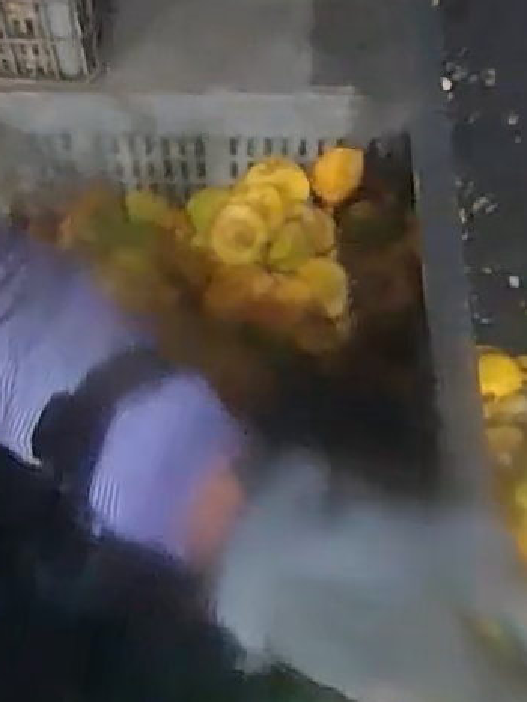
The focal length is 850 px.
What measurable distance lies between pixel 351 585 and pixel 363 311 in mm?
620

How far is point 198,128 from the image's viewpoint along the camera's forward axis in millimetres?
834

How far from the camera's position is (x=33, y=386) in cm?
34.0

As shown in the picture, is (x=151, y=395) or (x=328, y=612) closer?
(x=328, y=612)

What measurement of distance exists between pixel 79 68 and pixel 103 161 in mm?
341

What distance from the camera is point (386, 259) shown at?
0.873 metres

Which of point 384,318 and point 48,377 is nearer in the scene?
point 48,377

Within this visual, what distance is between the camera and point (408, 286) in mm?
862

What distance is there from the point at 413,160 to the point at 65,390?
0.579 metres

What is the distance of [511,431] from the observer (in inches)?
19.09

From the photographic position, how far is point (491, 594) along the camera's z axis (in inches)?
11.13

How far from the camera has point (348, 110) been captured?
821 mm

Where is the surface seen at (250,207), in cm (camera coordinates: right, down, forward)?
(-1.3, -14.5, 83.6)

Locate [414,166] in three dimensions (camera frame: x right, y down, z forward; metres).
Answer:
(0.147, -0.183, 0.832)

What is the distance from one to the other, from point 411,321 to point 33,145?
0.434 meters

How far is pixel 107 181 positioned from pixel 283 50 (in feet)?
1.846

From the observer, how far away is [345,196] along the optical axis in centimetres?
87.3

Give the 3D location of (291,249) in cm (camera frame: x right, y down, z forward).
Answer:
(2.5, -9.8, 80.0)

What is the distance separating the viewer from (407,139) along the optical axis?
2.708ft

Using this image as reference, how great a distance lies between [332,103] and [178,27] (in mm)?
679

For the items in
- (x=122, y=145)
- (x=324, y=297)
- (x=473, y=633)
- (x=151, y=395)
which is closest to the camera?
(x=473, y=633)

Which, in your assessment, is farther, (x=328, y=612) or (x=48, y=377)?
(x=48, y=377)

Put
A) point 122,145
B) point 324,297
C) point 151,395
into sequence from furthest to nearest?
point 122,145 > point 324,297 > point 151,395
